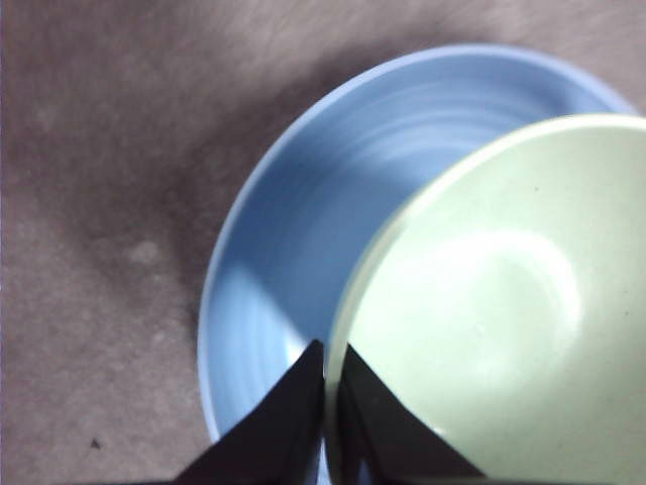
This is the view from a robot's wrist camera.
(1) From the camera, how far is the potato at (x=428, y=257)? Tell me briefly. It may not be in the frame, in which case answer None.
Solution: None
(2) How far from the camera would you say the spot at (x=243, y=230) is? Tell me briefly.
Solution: Along the camera's viewing axis, the spot at (x=243, y=230) is 15.0 cm out.
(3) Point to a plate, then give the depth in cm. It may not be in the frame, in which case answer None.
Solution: (x=304, y=232), 16.7 cm
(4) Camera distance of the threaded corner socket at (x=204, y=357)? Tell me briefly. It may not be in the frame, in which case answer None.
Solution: None
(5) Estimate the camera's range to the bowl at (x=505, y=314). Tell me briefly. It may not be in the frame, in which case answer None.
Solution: The bowl at (x=505, y=314) is at a depth of 16.9 cm.
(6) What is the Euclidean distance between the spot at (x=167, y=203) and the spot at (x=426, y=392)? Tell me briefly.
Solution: The spot at (x=426, y=392) lies at a distance from the spot at (x=167, y=203) of about 11.1 cm.
